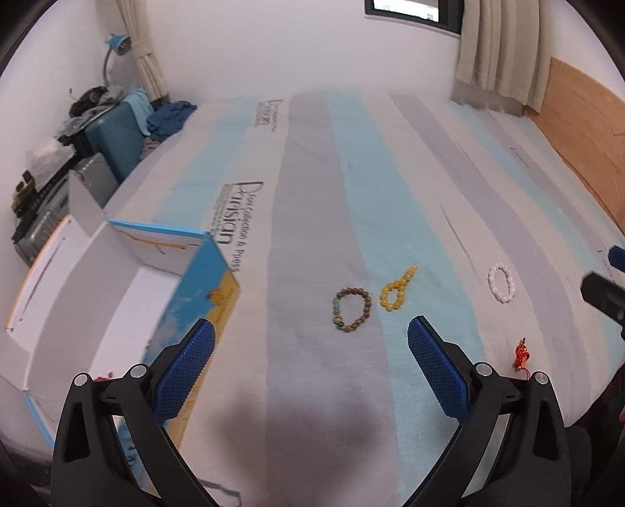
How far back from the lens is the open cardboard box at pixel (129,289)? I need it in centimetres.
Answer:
34.3 centimetres
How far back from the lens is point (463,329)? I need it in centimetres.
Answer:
27.8 centimetres
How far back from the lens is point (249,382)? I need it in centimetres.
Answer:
25.3 centimetres
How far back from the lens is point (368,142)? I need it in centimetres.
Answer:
64.1 centimetres
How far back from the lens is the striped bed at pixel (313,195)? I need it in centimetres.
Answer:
48.4 centimetres
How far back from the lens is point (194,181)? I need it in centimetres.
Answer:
56.3 centimetres
